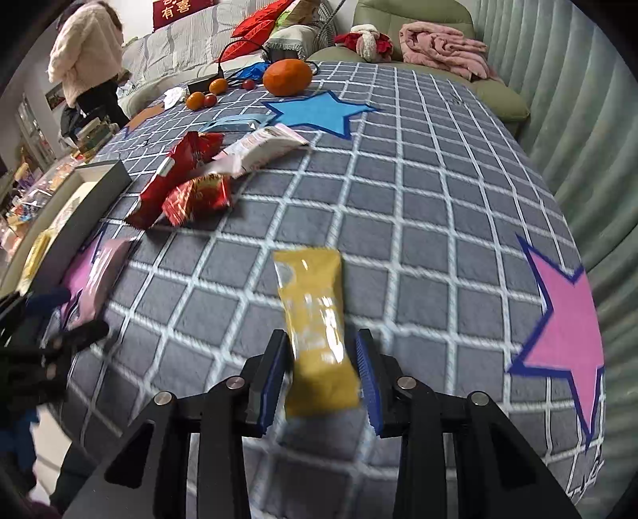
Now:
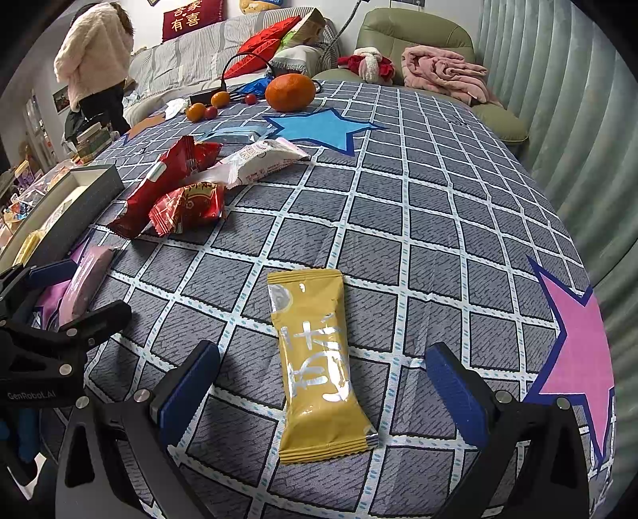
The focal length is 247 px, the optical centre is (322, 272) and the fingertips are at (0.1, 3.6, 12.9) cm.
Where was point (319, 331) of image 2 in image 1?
[319, 302]
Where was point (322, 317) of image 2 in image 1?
[321, 291]
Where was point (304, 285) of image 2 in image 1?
[306, 262]
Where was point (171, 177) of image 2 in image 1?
[179, 171]
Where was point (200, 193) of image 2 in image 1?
[208, 185]
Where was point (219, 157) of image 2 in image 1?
[222, 145]
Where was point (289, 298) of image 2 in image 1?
[293, 275]
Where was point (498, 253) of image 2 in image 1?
[487, 231]
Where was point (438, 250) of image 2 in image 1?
[428, 229]
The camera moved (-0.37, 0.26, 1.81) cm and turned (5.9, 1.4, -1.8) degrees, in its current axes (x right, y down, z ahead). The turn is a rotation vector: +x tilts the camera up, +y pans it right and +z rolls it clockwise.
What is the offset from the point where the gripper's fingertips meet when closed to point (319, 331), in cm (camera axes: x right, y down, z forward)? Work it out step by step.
Same point in image 1: (319, 302)
Lens distortion: small
With the camera's turn undone = (319, 302) rotated by (-5.9, -1.4, 1.8) degrees = (311, 328)
Shift in x = 311 - 319 = -8 px, too small to triangulate
Depth ≈ 10.4 cm
Right of the camera = (x - centre x) × depth / focal length = (319 - 322) × 10.4 / 247 = -0.1 cm
Down from the camera = (y - centre y) × depth / focal length = (331 - 272) × 10.4 / 247 = 2.5 cm
From the fingertips = (right, down, depth) - fingertips = (-0.1, 2.5, 10.4) - (0.1, 3.6, 12.9) = (-0.2, -1.1, -2.5) cm
If I closed now, would that point be between the fingertips? maybe
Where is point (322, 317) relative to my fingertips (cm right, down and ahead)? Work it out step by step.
Same point in image 1: (321, 291)
Lens distortion: small
With the camera's turn undone = (321, 291) rotated by (-5.9, -1.4, 1.8) degrees = (314, 317)
Shift in x = 314 - 322 = -8 px, too small to triangulate
Depth ≈ 10.9 cm
Right of the camera = (x - centre x) × depth / focal length = (322 - 322) × 10.9 / 247 = 0.0 cm
Down from the camera = (y - centre y) × depth / focal length = (317 - 272) × 10.9 / 247 = 2.0 cm
From the fingertips = (right, down, depth) - fingertips = (0.0, 2.0, 10.9) - (0.1, 3.6, 12.9) = (-0.1, -1.6, -2.0) cm
If I closed now, would that point be between the fingertips? no
